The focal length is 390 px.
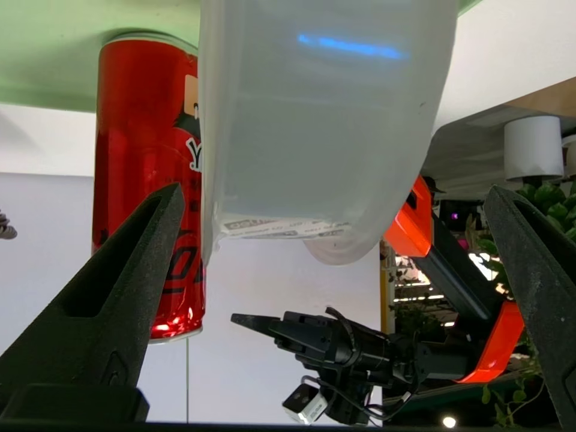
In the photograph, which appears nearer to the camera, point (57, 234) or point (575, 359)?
point (575, 359)

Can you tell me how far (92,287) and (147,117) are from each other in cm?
12.1

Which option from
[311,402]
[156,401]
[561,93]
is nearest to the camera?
[311,402]

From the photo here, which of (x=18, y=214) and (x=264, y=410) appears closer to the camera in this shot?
(x=18, y=214)

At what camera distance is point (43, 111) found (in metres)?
0.322

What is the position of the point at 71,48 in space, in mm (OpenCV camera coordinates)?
(-117, -90, 212)

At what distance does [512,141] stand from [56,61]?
335.0 centimetres

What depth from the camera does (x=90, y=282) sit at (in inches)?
3.26

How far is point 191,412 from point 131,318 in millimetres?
721

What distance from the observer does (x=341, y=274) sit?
2.731ft

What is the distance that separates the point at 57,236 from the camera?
63.8cm

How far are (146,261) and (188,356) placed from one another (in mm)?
680

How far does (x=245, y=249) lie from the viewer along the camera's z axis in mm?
756

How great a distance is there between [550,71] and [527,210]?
0.593 ft

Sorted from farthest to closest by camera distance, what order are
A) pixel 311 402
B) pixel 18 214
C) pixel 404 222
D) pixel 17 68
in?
pixel 18 214, pixel 404 222, pixel 311 402, pixel 17 68

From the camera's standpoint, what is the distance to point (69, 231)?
64.6 centimetres

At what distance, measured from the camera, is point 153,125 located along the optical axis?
0.606 ft

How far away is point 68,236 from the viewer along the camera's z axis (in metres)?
0.644

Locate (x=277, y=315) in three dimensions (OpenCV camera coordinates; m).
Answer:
(-0.020, 0.198, 0.774)

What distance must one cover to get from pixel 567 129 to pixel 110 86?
3.248 meters

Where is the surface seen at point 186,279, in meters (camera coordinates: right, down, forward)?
(-0.049, 0.031, 0.189)

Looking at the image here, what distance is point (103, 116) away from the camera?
191 mm

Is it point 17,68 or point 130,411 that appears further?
point 17,68
